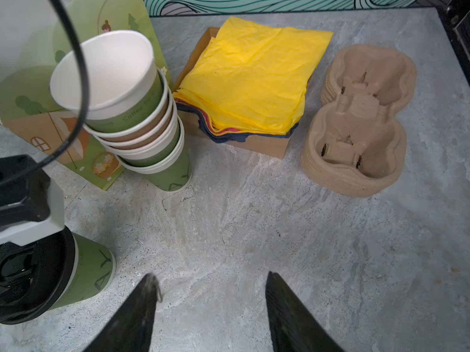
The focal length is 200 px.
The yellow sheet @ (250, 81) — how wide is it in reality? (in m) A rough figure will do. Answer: The yellow sheet @ (250, 81): about 0.20 meters.
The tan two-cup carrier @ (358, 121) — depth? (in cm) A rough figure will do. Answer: Approximately 27 centimeters.
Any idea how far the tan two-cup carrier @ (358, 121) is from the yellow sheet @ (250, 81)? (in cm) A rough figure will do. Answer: 17 centimeters
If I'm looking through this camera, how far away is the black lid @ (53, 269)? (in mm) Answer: 196 millimeters from the camera.
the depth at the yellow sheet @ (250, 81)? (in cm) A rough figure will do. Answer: Roughly 36 centimeters.
